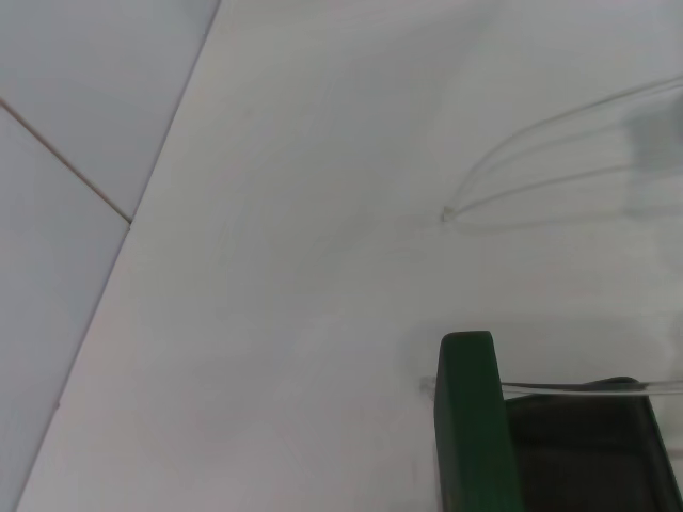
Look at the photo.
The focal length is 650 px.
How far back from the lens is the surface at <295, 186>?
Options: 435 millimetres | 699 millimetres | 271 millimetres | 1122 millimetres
435 millimetres

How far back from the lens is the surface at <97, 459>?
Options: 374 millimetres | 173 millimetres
374 millimetres

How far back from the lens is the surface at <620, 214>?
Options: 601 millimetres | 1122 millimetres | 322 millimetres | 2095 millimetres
322 millimetres

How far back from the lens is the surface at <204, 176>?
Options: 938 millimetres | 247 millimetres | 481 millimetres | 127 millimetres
481 millimetres

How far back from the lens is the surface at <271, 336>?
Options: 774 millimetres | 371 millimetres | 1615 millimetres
371 millimetres

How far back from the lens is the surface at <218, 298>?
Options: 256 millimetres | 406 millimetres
406 millimetres

